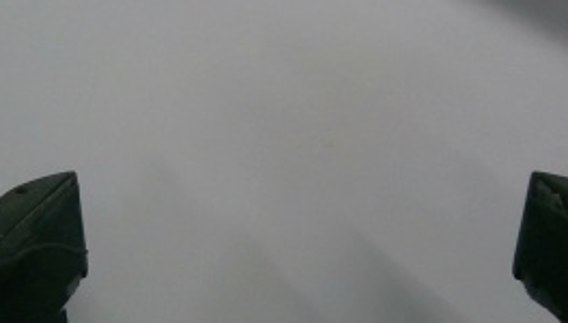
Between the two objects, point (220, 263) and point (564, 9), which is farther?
point (564, 9)

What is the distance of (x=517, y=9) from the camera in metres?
0.190

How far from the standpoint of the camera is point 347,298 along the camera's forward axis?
0.133m

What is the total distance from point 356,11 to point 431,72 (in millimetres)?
39

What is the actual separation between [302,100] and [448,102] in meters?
0.051

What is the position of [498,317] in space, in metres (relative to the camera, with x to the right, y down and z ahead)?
(0.059, 0.043, 0.132)

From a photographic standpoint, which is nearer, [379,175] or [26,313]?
[26,313]

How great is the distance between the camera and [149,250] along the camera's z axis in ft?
0.451

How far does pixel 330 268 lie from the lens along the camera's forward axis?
0.137 meters

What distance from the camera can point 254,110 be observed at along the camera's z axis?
0.535 ft

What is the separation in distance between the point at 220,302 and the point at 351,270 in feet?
0.127

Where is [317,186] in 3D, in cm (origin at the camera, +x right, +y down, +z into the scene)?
(1.0, 0.8, 15.0)

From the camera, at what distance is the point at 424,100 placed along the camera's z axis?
0.168 meters

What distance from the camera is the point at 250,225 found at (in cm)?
14.3

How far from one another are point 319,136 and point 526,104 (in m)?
0.074

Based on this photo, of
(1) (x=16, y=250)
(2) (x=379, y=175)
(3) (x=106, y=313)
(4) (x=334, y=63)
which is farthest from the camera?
(4) (x=334, y=63)

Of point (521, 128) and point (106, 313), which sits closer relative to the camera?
point (106, 313)

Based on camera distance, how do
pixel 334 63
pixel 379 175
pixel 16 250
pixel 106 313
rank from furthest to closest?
1. pixel 334 63
2. pixel 379 175
3. pixel 106 313
4. pixel 16 250

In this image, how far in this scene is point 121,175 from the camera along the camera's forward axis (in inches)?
5.88

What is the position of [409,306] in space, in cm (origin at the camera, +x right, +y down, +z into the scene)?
(3.5, 4.1, 13.2)

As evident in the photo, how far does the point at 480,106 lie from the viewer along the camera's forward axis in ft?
0.547

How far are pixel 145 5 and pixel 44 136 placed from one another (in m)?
0.068

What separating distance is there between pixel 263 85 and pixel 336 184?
46mm
